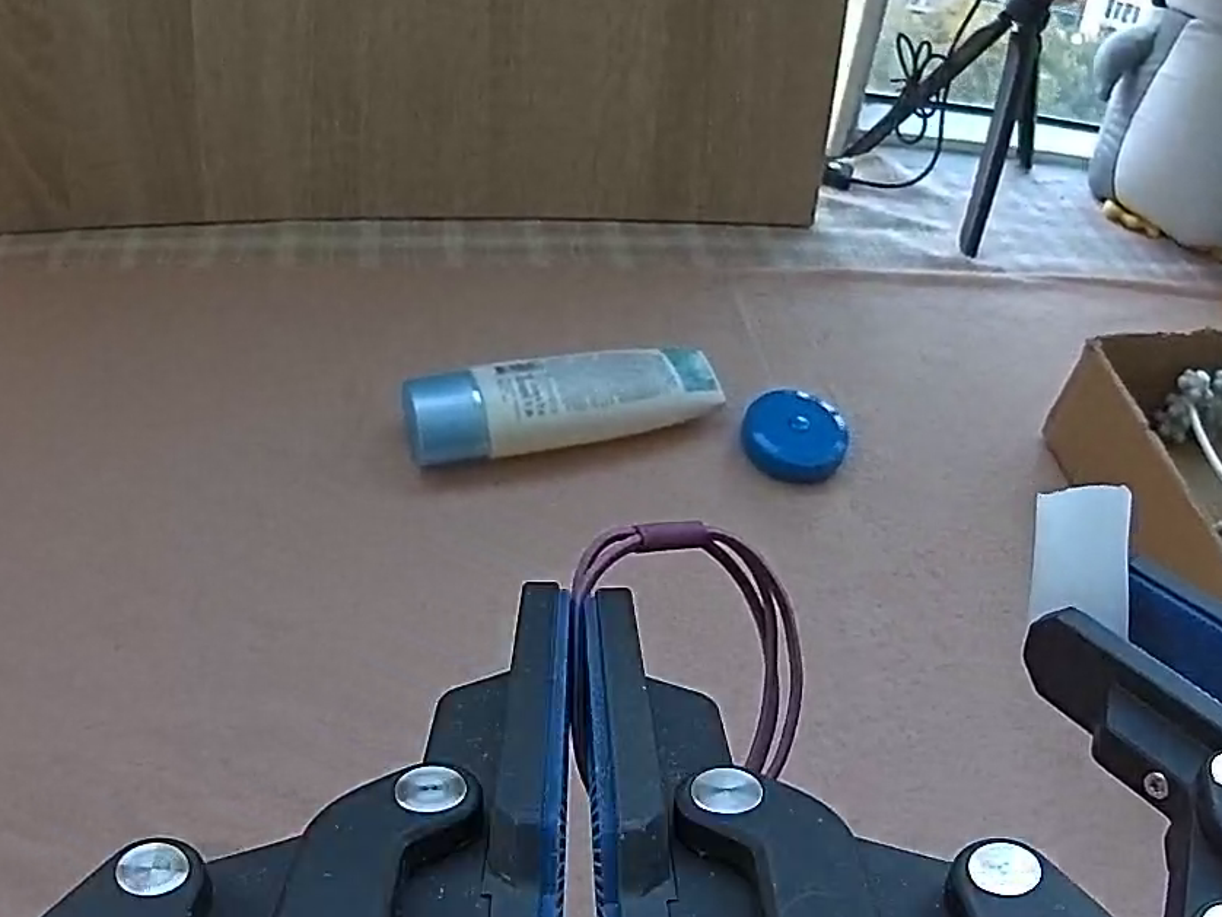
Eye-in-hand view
1. From which side of the photo should a sideways-moving cover start so that the blue round lid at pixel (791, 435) stays visible longer than the white lotion tube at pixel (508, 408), right or left?
left
2. After rotating the frame by 180°, which direction from the white lotion tube, right or left, would you look to find the blue round lid?
left
